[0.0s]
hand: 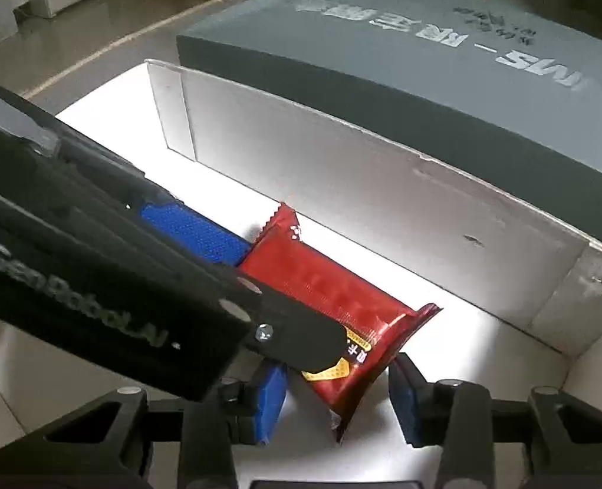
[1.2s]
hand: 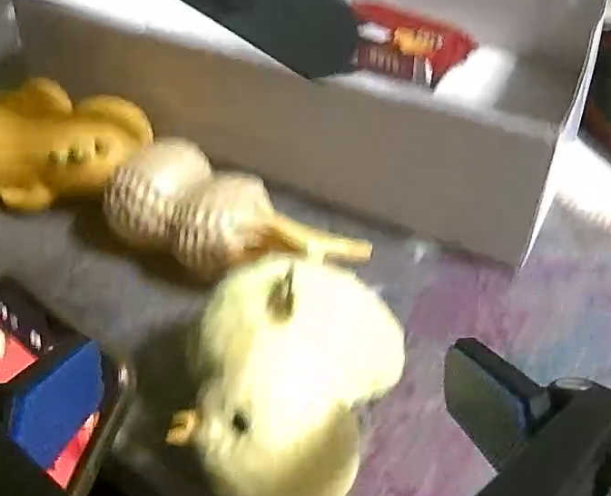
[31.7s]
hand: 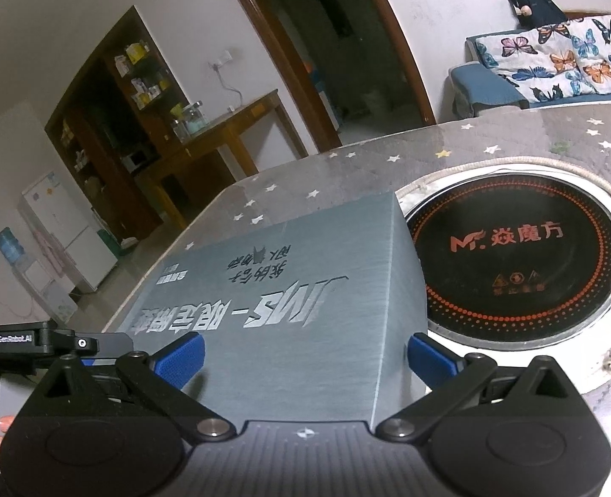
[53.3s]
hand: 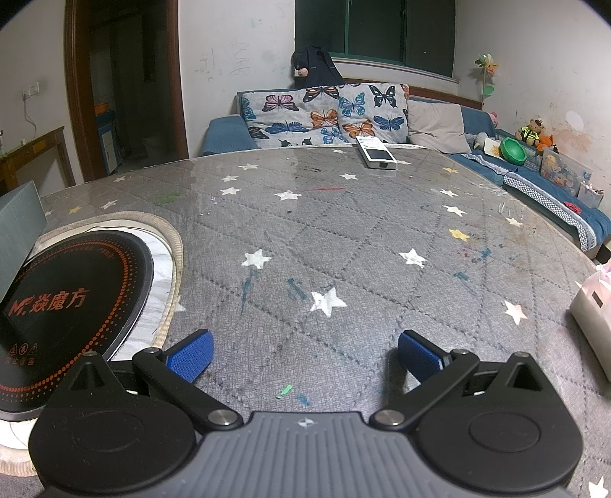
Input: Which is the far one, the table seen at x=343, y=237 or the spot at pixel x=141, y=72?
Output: The spot at pixel x=141, y=72 is the more distant one.
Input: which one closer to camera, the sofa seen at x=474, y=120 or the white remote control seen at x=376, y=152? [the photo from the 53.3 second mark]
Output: That would be the white remote control.
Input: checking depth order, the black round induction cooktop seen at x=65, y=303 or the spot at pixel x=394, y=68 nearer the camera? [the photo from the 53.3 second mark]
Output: The black round induction cooktop seen at x=65, y=303 is the nearer one.
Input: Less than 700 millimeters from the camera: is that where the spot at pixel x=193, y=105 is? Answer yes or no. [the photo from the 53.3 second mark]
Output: no
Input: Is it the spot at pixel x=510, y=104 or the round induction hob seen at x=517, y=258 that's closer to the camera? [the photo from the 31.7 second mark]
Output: I'd say the round induction hob seen at x=517, y=258.
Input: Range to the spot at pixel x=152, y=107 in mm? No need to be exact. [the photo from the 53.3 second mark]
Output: Approximately 3079 millimeters.
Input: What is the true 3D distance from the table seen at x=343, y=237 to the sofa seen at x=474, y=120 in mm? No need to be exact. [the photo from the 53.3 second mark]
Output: It's about 2616 millimeters.
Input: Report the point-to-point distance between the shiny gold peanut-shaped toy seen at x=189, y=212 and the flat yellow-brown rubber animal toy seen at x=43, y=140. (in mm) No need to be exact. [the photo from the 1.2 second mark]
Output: Roughly 77 millimeters.
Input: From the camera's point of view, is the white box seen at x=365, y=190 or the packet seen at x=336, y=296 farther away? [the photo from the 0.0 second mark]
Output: the white box
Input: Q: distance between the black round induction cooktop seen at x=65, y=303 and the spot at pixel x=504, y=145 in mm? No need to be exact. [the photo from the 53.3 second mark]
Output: Just about 2688 millimeters.
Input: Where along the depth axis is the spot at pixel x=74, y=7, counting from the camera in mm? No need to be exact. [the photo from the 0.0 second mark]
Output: 2794 millimeters or so.
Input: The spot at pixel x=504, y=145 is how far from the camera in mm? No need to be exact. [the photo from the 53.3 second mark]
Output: 1801 millimeters or so.
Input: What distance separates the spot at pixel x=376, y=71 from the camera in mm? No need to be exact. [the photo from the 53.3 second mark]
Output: The spot at pixel x=376, y=71 sits about 2236 millimeters away.
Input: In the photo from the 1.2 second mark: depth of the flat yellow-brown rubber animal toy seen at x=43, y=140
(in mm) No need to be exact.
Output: I'd estimate 263 millimeters.
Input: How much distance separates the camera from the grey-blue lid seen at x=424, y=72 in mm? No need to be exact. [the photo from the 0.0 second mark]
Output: Looks like 203 millimeters.
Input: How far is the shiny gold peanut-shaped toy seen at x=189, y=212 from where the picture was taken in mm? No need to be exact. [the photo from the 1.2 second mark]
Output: It's 241 millimeters away.
